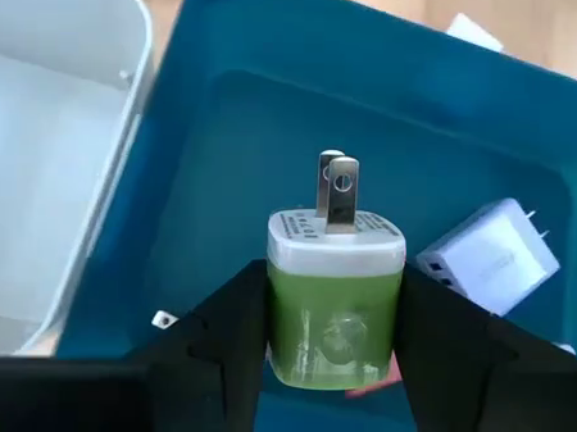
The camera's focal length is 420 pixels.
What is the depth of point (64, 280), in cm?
12.5
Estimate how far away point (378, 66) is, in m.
0.216
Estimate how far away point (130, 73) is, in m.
0.203
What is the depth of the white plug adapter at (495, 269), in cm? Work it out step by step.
Real span: about 4.7 cm
Edge pixels: (460, 225), (521, 301)
Span in the image = sqrt((521 - 460)^2 + (301 - 225)^2) = 97 px
Distance from the camera = focal length * real span / span in the image = 420 * 4.7 / 97 = 20.4 cm
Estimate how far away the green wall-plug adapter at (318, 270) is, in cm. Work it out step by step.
Real span: about 2.8 cm
Edge pixels: (268, 270), (401, 270)
Span in the image = 401 - 268 = 133 px
Distance from the camera = focal length * real span / span in the image = 420 * 2.8 / 133 = 8.8 cm
